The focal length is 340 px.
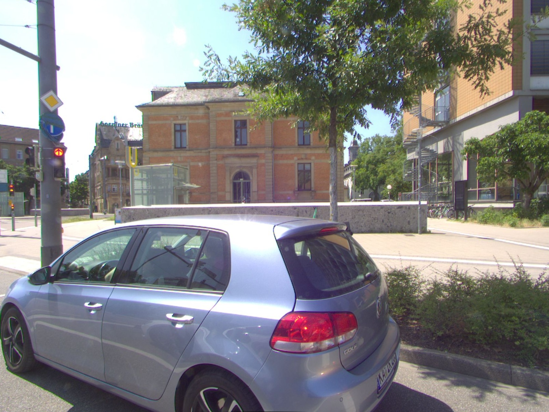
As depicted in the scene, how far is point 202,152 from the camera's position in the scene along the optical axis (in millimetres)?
33341

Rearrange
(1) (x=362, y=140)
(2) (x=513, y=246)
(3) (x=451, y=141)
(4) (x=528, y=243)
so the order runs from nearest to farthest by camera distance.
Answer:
(1) (x=362, y=140) → (2) (x=513, y=246) → (4) (x=528, y=243) → (3) (x=451, y=141)

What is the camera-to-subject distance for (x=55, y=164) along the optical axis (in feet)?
28.4

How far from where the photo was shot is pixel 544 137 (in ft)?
57.2

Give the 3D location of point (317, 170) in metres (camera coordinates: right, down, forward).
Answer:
(4.14, -3.31, 33.27)

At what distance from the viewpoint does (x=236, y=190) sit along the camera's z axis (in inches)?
1712

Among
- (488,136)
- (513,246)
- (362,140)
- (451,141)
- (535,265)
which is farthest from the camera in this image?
(451,141)

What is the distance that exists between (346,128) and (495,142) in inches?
776

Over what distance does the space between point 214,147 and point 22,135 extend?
2748 inches

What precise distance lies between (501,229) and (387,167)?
51.5 m

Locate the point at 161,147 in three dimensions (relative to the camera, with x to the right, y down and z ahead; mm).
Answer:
(-11418, -5641, 33526)

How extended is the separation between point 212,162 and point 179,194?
26.4 feet

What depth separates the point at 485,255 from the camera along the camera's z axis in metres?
8.88

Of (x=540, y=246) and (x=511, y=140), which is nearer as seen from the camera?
(x=540, y=246)

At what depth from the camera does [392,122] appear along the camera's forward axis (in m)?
5.02

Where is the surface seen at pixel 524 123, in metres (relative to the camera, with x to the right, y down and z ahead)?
(14.10, -4.46, 19.59)

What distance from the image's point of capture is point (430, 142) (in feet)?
109

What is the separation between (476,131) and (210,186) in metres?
22.9

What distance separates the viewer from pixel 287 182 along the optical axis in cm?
3334

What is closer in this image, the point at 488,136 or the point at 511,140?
the point at 511,140

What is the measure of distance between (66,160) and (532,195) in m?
23.3

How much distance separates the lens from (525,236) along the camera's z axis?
1395 centimetres
